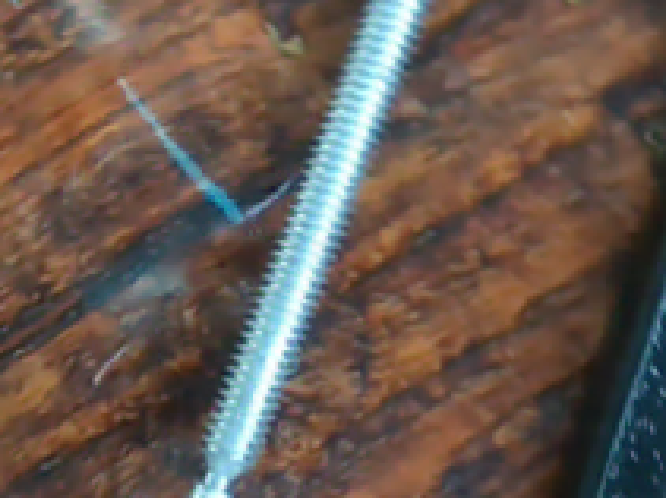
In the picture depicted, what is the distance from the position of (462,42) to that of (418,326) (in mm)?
73

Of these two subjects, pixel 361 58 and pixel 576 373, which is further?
pixel 576 373

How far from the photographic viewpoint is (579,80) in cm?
37.1

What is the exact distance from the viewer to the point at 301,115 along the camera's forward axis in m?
0.364

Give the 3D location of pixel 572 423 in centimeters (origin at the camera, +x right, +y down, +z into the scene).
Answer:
(6.1, 4.5, 37.0)

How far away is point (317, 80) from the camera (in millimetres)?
364

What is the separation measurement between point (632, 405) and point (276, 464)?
0.090 m

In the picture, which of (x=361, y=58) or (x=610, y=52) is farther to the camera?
(x=610, y=52)

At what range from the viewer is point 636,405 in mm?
361

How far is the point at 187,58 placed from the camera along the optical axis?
0.361 m

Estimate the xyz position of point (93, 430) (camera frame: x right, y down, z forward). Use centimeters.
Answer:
(-6.1, 4.6, 35.8)

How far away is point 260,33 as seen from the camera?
0.363m

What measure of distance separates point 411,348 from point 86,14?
0.119 meters

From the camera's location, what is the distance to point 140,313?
360 mm

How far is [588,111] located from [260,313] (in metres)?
0.100

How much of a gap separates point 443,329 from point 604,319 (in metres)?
0.041

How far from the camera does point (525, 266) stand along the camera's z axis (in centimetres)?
36.9

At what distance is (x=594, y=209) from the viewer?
0.371 metres

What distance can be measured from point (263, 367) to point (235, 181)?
5.1 cm

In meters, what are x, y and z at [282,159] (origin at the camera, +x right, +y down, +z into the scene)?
(-0.013, -0.023, 0.364)
